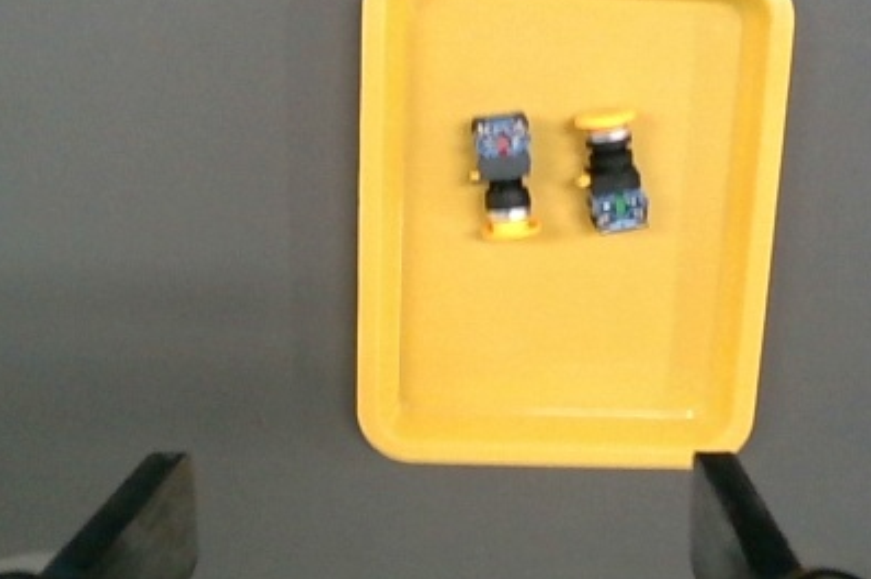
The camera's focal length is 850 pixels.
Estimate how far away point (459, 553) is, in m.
0.62
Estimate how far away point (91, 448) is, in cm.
59.6
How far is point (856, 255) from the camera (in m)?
0.58
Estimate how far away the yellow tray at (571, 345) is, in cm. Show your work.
Actual span ≈ 26.7 cm
Edges: (360, 200), (772, 220)
Apparent span = sqrt((772 - 360)^2 + (220 - 200)^2) = 412 px
Distance = focal length * actual span / apparent span = 850 * 26.7 / 412 = 55.1 cm
